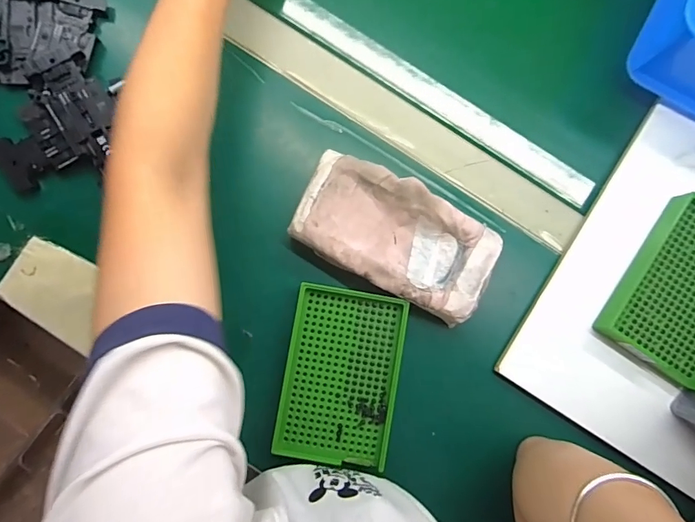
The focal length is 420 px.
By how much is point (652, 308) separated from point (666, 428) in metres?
0.103

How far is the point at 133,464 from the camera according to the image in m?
0.167

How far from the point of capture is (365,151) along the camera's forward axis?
385mm

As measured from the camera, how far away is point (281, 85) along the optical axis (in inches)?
14.99

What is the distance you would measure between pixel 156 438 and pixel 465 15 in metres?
0.538

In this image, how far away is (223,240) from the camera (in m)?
0.365

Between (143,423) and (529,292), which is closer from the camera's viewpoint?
(143,423)

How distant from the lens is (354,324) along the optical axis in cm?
35.8

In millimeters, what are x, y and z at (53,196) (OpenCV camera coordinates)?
(-261, -58, 378)

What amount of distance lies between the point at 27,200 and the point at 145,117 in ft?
0.655

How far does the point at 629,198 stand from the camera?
39.3 centimetres

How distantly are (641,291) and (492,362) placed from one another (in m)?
0.135

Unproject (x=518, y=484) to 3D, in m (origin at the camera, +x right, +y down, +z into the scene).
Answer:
(0.126, 0.164, 0.312)

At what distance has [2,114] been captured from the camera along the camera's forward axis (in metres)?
0.372

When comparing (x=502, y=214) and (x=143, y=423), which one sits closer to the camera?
(x=143, y=423)

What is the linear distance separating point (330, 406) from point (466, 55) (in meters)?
0.447

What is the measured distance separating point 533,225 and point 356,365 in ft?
0.658

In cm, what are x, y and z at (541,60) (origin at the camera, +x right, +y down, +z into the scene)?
(21.7, -22.4, 47.4)

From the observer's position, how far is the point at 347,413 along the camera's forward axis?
1.149 feet

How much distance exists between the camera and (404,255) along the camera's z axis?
0.362 m

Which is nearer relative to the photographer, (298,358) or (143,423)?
(143,423)
